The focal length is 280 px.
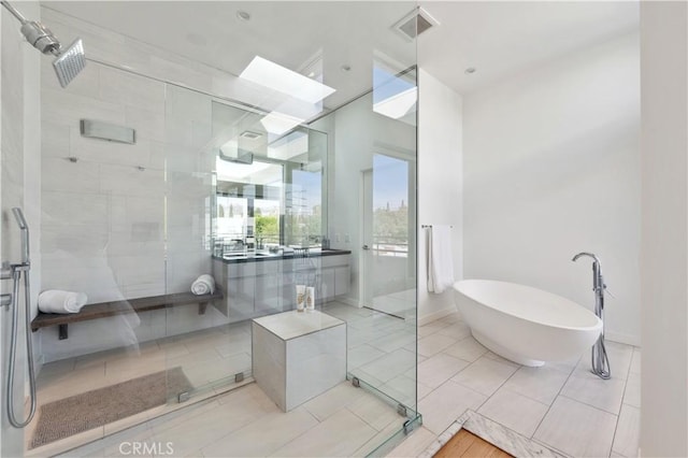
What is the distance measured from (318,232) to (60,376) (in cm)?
237

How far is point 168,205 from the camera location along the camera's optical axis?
2697 mm

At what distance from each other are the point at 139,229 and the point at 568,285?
14.9 ft

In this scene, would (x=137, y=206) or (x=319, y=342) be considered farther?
(x=137, y=206)

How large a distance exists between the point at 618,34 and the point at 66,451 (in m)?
5.41

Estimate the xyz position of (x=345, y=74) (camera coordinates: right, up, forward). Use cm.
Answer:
(2, 152, 272)

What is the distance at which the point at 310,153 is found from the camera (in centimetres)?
295

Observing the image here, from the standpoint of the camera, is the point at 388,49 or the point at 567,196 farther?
the point at 567,196

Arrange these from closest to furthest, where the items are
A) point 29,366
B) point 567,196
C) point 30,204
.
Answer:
point 29,366
point 30,204
point 567,196

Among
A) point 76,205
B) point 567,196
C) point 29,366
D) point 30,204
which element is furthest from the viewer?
point 567,196

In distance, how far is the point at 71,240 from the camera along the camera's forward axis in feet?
7.77

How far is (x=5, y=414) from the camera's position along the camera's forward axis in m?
1.14

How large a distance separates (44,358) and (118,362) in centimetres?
54

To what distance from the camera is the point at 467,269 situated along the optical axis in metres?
3.92

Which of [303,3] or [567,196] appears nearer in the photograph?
[303,3]

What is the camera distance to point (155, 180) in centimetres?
275

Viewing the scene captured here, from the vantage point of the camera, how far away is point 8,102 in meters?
1.22

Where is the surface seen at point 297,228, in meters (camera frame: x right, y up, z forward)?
(-0.50, 0.01, 2.92)

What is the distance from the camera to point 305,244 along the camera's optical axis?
2.92m

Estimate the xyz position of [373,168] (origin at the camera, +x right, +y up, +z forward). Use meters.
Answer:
(0.30, 0.61, 2.76)

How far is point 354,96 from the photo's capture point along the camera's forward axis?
2.82 meters

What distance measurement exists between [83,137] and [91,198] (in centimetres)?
54

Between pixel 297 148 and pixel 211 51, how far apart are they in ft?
3.84
